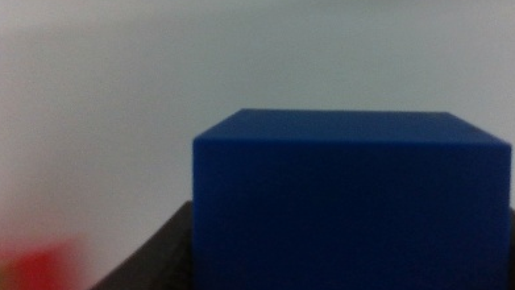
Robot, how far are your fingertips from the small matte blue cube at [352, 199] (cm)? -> 1.5 cm
